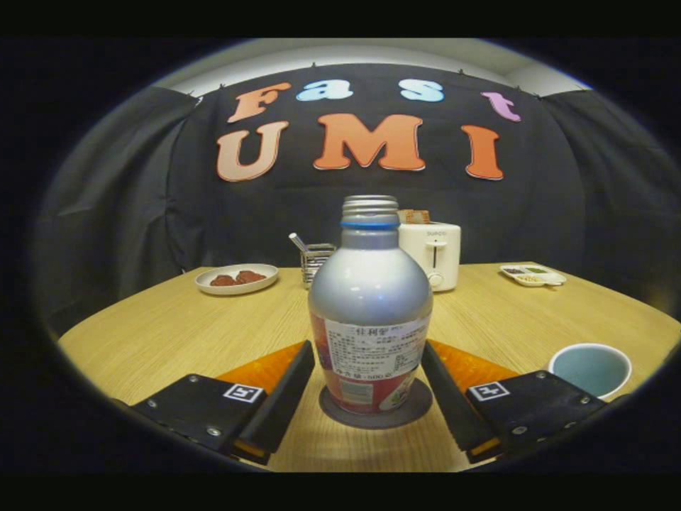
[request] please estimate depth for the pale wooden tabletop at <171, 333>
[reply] About 238 mm
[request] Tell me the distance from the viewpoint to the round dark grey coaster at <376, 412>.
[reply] About 130 mm
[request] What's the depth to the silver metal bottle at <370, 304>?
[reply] About 98 mm
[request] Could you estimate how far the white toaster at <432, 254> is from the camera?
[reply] About 368 mm
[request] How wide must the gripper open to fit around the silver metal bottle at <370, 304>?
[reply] About 61 mm
